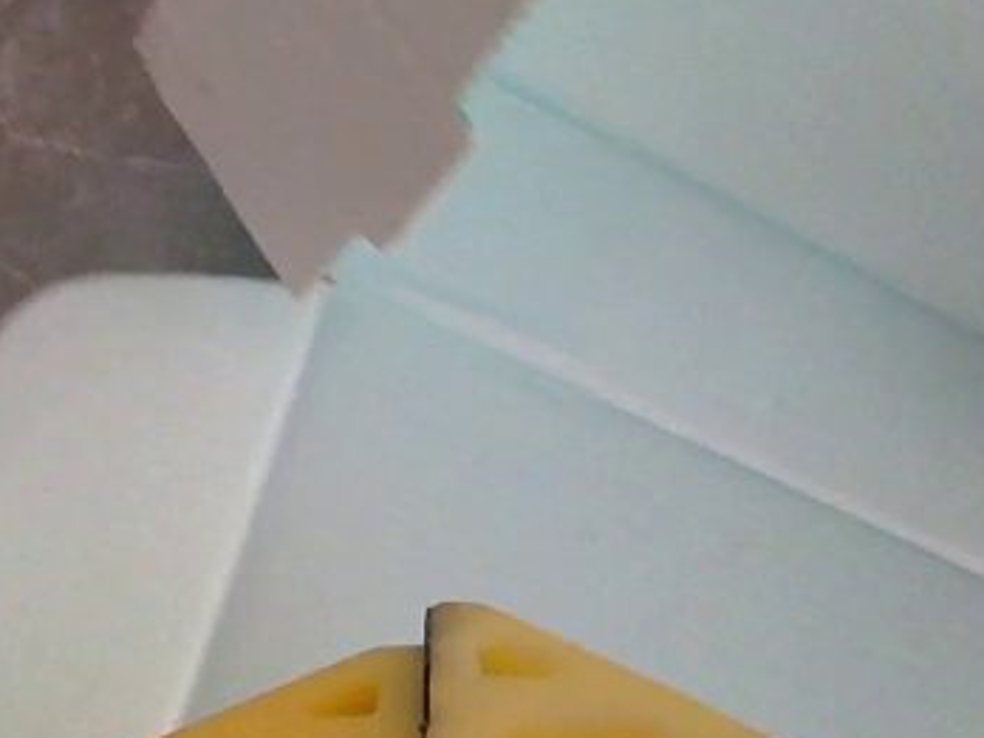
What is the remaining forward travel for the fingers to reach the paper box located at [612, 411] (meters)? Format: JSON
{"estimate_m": 0.076}
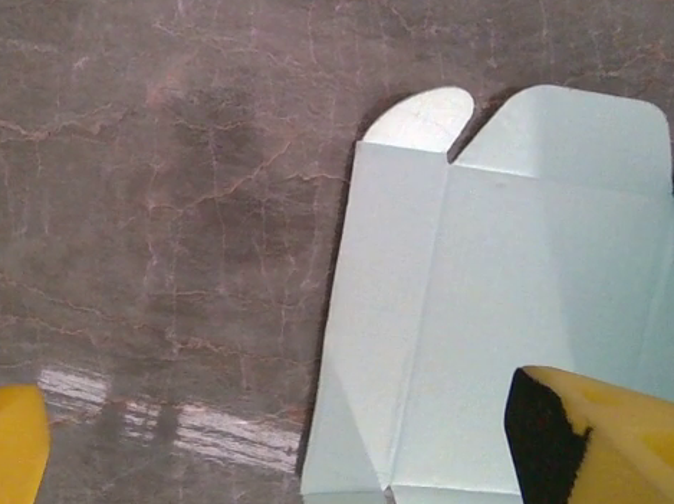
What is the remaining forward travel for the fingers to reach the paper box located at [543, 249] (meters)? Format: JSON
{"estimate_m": 0.135}
